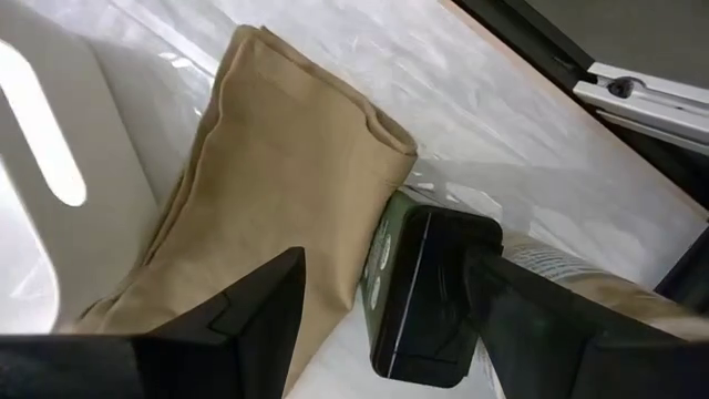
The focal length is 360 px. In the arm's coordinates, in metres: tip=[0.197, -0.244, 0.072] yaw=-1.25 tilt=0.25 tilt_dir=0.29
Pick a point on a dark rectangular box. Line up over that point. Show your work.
Dark rectangular box: pixel (427, 290)
Where the gripper would land: (387, 256)
Offset right in the image ~ 0.012 m
Offset up in the image ~ -0.010 m
Image right, in the arm's axes = (cos(yaw), sin(yaw)) = (cos(-1.25), sin(-1.25)) = (0.315, -0.949)
Image up, in the arm's axes = (-sin(yaw), cos(yaw)) = (0.949, 0.315)
Move = offset right * image right + offset up * image up = 0.012 * (0.315, -0.949) + (-0.010) * (0.949, 0.315) = (-0.006, -0.015) m
New position = tip + move = (0.197, -0.244) + (-0.006, -0.015) = (0.191, -0.259) m
Length of the move = sqrt((-0.006)**2 + (-0.015)**2) = 0.016 m
Lined up before moving (within 0.02 m)? 0.016 < 0.02, so yes
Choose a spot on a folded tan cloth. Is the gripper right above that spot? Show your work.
Folded tan cloth: pixel (277, 190)
Where the gripper would land: (387, 256)
Offset right in the image ~ -0.050 m
Offset up in the image ~ 0.019 m
Image right, in the arm's axes = (cos(yaw), sin(yaw)) = (cos(-1.25), sin(-1.25)) = (0.315, -0.949)
Image up, in the arm's axes = (-sin(yaw), cos(yaw)) = (0.949, 0.315)
Move = offset right * image right + offset up * image up = -0.050 * (0.315, -0.949) + 0.019 * (0.949, 0.315) = (0.002, 0.053) m
New position = tip + move = (0.197, -0.244) + (0.002, 0.053) = (0.199, -0.191) m
Length of the move = sqrt(0.002**2 + 0.053**2) = 0.053 m
Lined up (within 0.02 m)? 0.053 >= 0.02, so no
